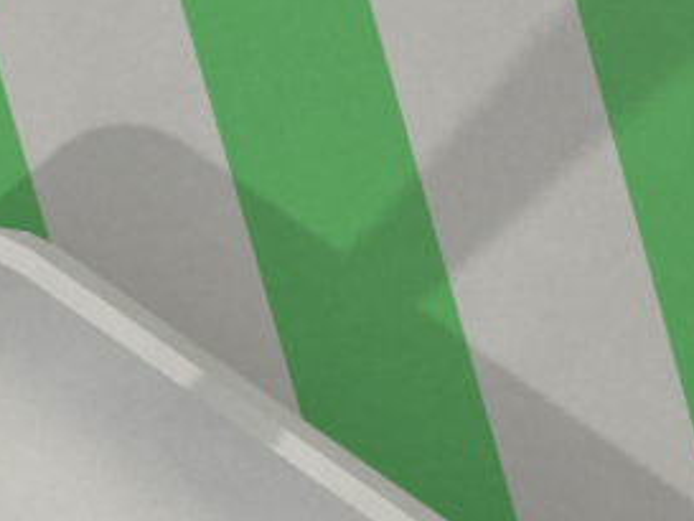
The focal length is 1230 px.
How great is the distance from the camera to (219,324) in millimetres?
194

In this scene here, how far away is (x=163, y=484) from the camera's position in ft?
0.626

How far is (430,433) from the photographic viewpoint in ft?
0.646

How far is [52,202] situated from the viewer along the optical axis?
7.51 inches

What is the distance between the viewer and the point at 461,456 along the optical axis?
19.7 centimetres

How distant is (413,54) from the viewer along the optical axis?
0.637ft
